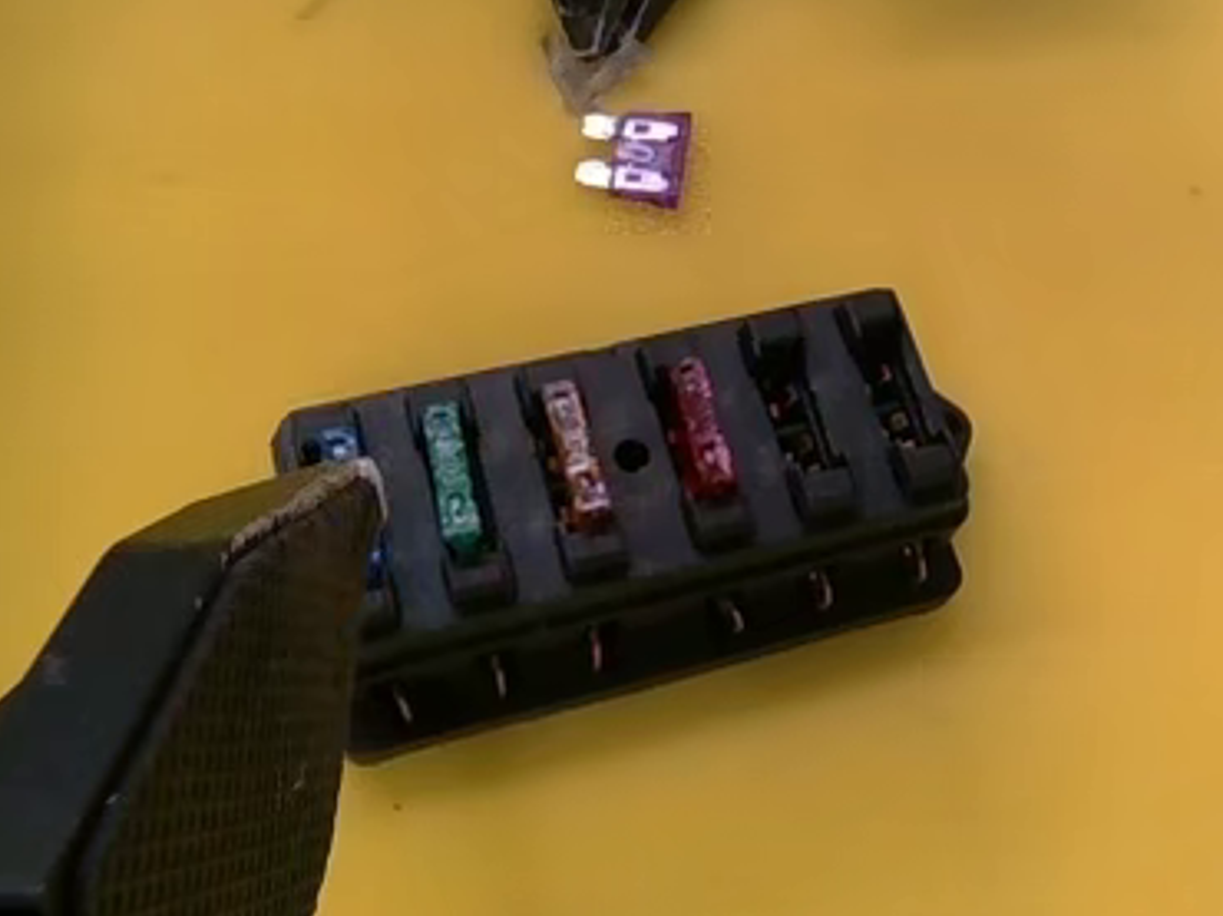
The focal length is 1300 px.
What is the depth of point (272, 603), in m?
0.079
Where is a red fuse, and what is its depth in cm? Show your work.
Pixel: (699, 444)
Opposite edges: (677, 364), (716, 501)
Apparent span = sqrt((716 - 677)**2 + (501 - 364)**2) = 142 px
Real span ~ 2.0 cm
Depth = focal length * real span / apparent span = 1300 * 2.0 / 142 = 18.3 cm
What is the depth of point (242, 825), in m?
0.074
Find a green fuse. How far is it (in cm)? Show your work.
Pixel: (464, 534)
Opposite edges: (437, 404), (468, 560)
Apparent span = sqrt((468 - 437)**2 + (560 - 404)**2) = 159 px
Real span ~ 2.1 cm
Depth = focal length * real span / apparent span = 1300 * 2.1 / 159 = 17.2 cm
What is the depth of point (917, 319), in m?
0.222
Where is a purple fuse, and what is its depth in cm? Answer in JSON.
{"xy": [639, 170], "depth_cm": 22.3}
